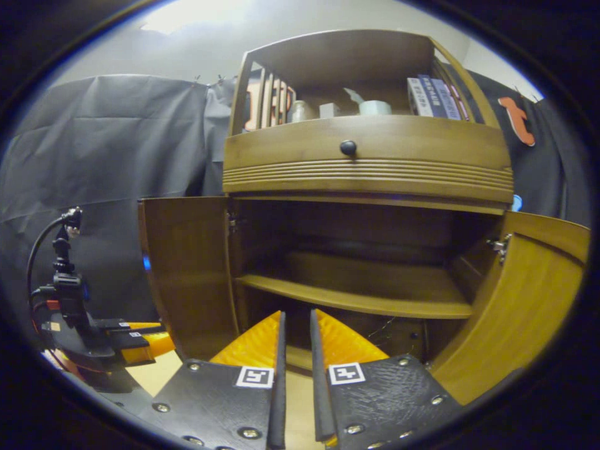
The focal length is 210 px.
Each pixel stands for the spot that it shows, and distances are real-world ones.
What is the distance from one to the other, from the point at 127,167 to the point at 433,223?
1.093 m

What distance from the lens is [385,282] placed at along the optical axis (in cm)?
44.5

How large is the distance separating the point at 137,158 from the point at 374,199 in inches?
31.37

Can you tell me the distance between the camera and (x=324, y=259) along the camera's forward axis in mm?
652

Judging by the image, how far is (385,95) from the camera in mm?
569

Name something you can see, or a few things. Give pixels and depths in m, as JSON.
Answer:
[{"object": "dark knob", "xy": [348, 148], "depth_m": 0.284}, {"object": "wooden shoe cabinet", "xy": [367, 169], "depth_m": 0.286}]

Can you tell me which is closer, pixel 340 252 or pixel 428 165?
pixel 428 165

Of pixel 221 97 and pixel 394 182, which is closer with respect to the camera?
pixel 394 182

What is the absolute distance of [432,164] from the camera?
23.7 cm

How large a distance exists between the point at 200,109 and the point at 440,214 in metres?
1.158

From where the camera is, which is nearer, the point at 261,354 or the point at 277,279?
the point at 261,354

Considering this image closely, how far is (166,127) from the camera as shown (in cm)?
61.7

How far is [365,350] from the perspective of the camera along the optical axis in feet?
0.261

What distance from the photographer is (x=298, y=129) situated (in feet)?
1.083

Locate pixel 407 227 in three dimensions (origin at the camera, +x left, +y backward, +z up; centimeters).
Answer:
(-36.2, -60.6, -0.9)

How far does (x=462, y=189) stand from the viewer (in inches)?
8.47

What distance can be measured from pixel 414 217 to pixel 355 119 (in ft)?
1.496

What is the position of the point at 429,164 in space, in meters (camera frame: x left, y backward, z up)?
(-0.192, -0.240, 0.102)
